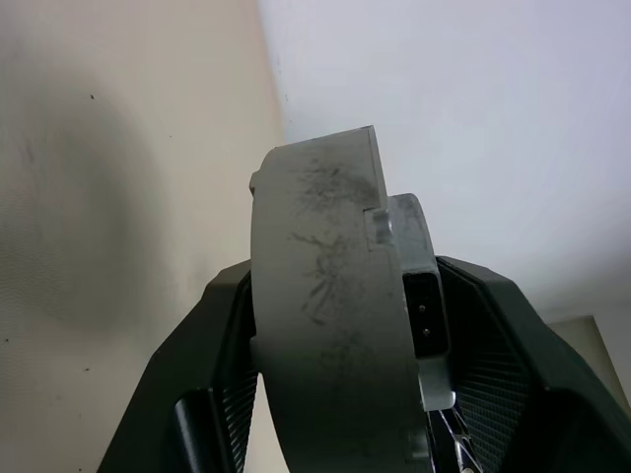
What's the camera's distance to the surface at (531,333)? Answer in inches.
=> 2.5 inches
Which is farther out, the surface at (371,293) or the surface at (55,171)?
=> The surface at (55,171)
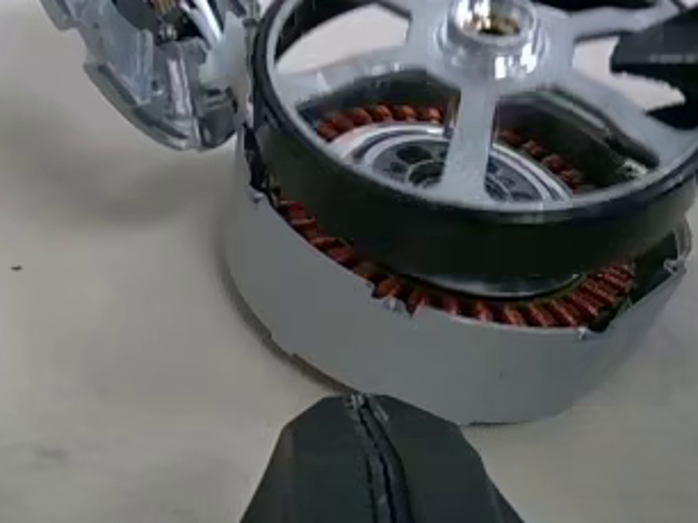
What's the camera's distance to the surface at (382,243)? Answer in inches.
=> 5.9 inches
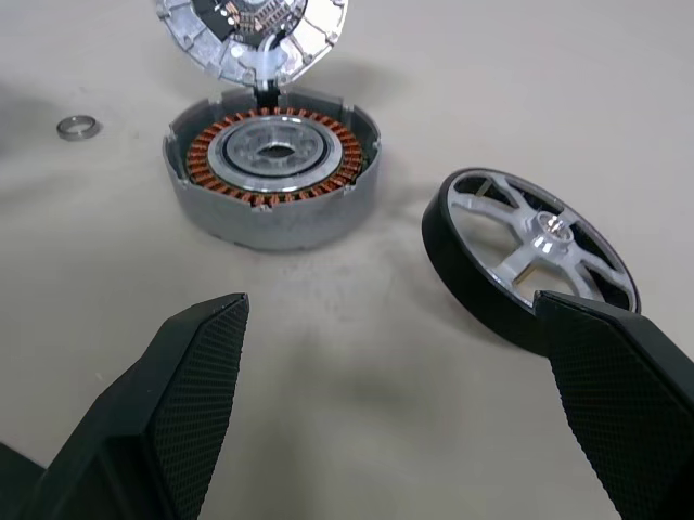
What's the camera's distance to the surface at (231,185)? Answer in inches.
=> 6.8 inches
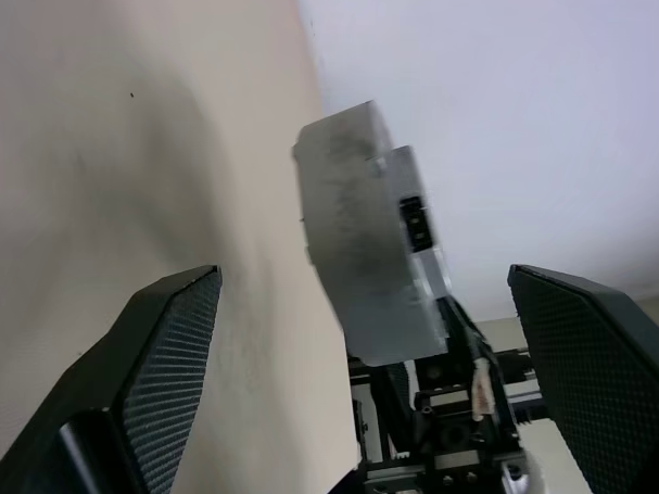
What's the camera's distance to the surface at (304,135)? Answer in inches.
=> 4.7 inches
